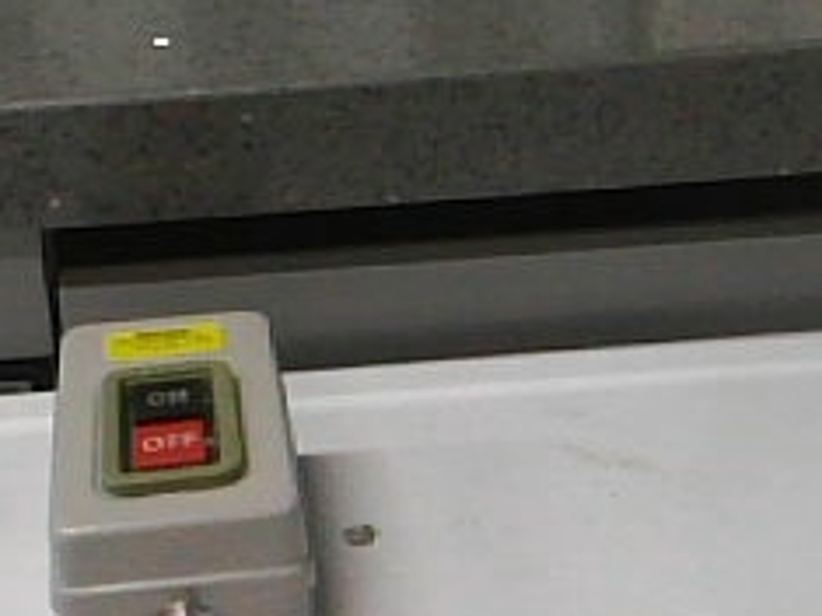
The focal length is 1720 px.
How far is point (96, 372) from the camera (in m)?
0.435
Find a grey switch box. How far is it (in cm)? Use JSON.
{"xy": [183, 502], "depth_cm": 38.1}
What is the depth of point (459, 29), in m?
0.519
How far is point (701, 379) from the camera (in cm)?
51.2
